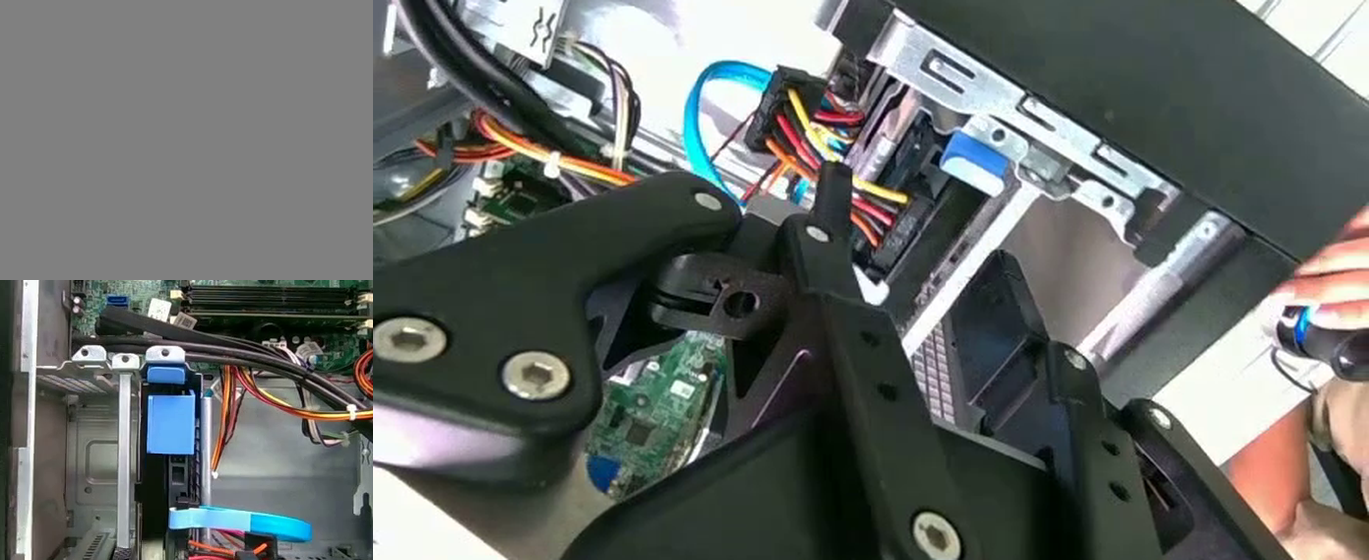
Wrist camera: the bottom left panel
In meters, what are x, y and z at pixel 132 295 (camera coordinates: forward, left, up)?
(0.316, 0.045, 0.103)

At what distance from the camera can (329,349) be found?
0.326 m

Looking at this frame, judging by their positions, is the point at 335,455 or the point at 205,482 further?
the point at 335,455

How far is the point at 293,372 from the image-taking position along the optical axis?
26.0 cm

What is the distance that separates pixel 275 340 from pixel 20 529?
0.225 m

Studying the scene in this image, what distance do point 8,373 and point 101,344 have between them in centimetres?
11.7

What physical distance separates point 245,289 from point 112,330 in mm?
115

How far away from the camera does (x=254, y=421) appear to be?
33.7 cm

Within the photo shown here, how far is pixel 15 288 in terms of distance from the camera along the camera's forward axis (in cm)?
15.7

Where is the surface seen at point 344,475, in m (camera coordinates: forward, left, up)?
(0.340, -0.134, -0.047)

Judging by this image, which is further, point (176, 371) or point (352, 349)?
point (352, 349)

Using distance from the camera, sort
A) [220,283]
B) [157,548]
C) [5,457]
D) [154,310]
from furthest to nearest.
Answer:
1. [220,283]
2. [154,310]
3. [157,548]
4. [5,457]

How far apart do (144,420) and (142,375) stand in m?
0.021

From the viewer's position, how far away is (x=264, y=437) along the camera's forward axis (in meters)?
0.337

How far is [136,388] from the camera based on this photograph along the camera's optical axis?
0.609ft

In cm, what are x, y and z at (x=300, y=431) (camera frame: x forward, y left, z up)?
(34.0, -9.7, -1.0)

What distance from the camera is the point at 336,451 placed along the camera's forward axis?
13.41 inches

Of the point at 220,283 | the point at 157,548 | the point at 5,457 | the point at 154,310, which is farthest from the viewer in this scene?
the point at 220,283

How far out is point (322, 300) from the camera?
1.038 feet

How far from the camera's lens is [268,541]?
0.187 metres

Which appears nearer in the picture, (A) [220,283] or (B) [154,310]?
(B) [154,310]

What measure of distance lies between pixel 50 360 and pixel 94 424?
3.06 inches

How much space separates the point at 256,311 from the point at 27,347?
0.667ft
